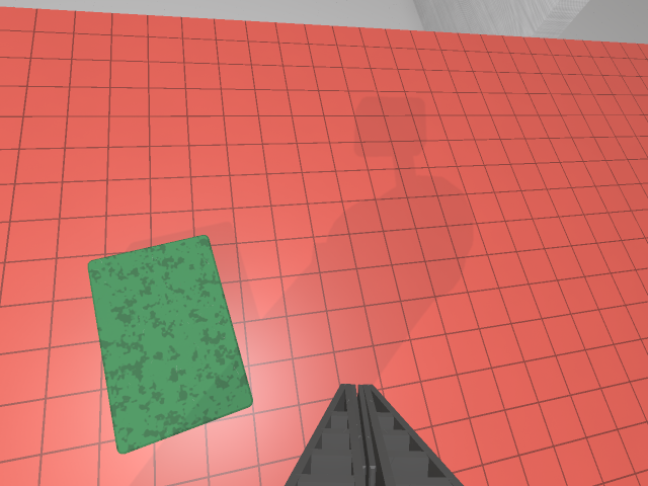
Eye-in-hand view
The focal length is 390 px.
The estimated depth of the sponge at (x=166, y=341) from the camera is 19.7 centimeters.
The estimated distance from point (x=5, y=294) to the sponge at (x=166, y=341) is 10.3 centimeters.
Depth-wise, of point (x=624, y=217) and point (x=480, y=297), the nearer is point (x=480, y=297).
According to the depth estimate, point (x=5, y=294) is 21.7 centimeters from the camera.
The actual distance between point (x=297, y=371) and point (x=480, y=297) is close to 14.1 centimeters.
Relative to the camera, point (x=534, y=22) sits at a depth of 103.0 centimeters.
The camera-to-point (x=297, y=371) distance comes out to 23.3 centimeters.
